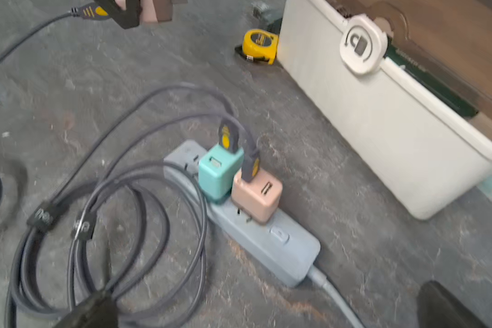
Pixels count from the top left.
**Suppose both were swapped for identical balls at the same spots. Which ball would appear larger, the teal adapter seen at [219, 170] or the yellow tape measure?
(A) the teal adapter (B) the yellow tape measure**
A

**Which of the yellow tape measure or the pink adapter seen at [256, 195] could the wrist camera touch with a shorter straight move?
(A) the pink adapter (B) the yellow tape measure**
A

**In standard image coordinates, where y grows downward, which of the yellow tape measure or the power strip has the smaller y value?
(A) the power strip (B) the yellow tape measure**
B

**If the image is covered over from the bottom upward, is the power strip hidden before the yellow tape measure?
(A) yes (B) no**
A

